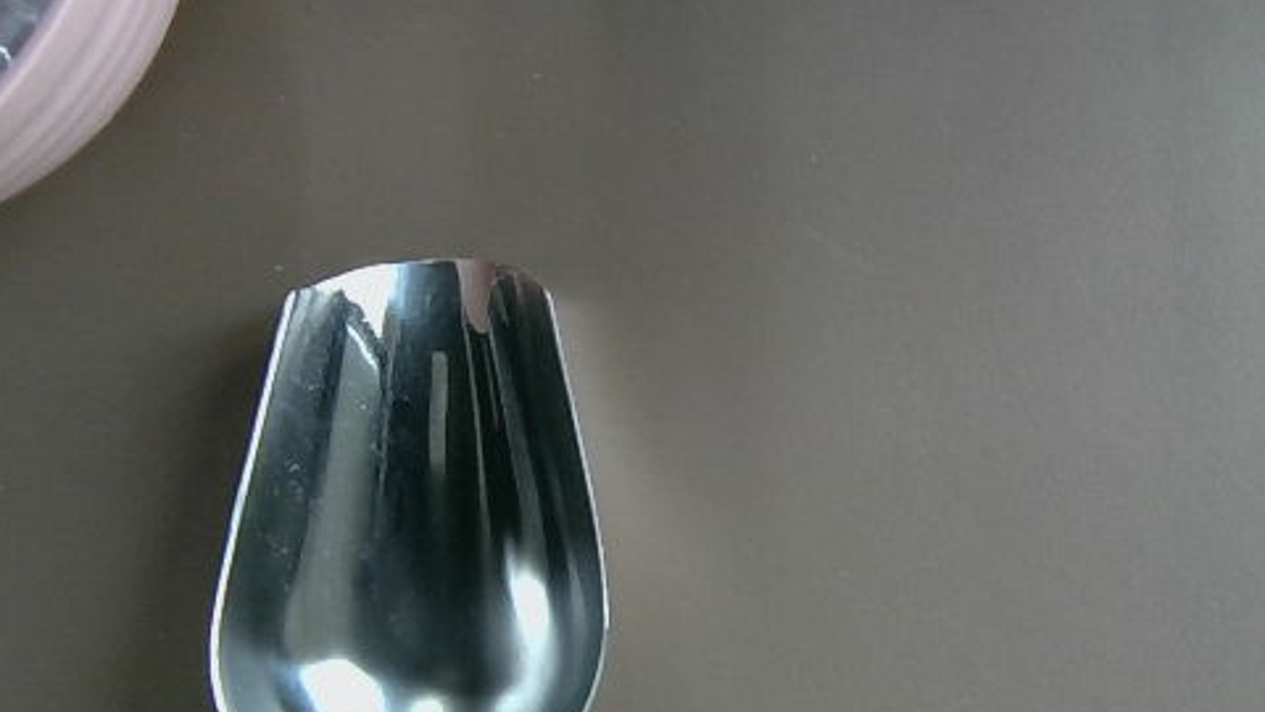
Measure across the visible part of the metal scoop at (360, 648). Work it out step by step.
True size ≈ 9.8 cm
Endpoints: (212, 617), (591, 697)
Apparent size = √((591 - 212)² + (697 - 617)²) = 387 px
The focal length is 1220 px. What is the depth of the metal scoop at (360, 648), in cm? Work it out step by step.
Depth = focal length · true size / apparent size = 1220 · 9.8 / 387 = 30.9 cm
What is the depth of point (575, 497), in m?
0.32
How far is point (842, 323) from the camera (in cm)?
33.8
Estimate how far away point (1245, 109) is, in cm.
33.5
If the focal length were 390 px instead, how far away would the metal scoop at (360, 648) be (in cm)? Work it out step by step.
Depth = focal length · true size / apparent size = 390 · 9.8 / 387 = 9.9 cm
